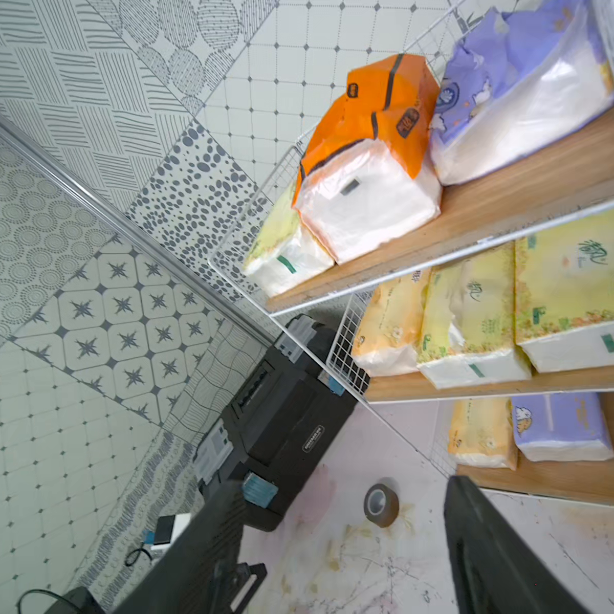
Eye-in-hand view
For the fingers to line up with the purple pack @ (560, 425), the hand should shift 26.7 centimetres to the right.
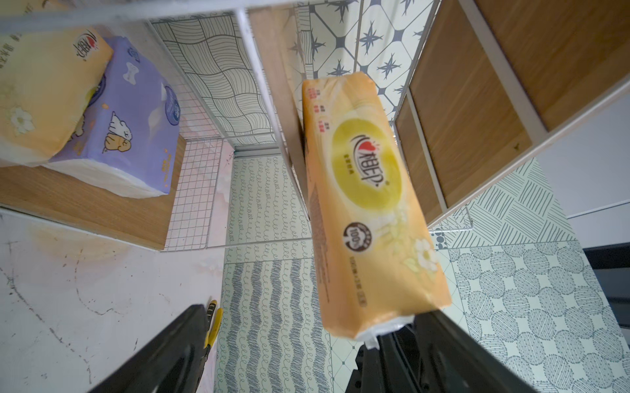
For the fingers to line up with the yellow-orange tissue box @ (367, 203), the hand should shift 2.2 centimetres to the right.
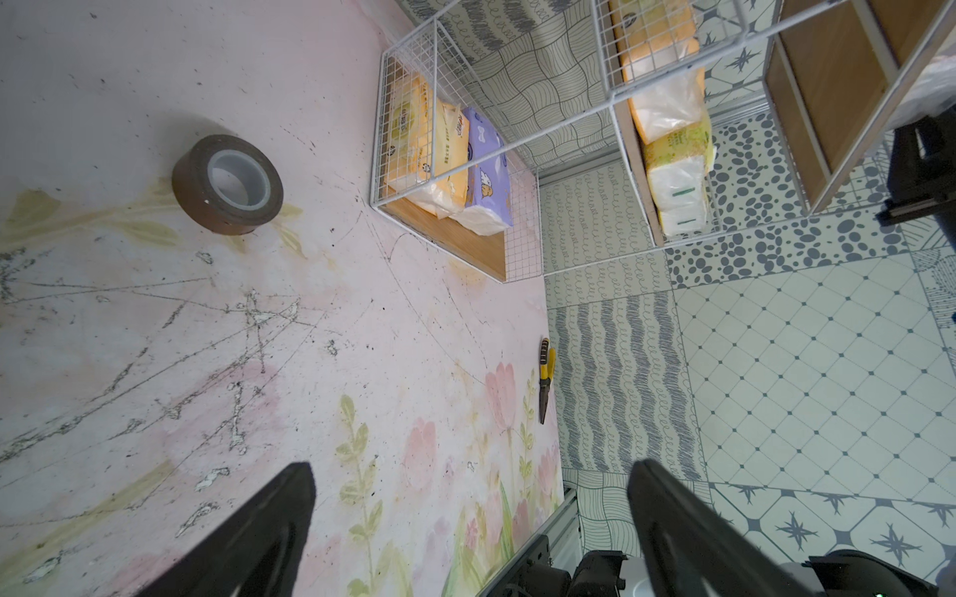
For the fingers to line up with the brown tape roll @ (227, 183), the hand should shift 16.5 centimetres to the left.
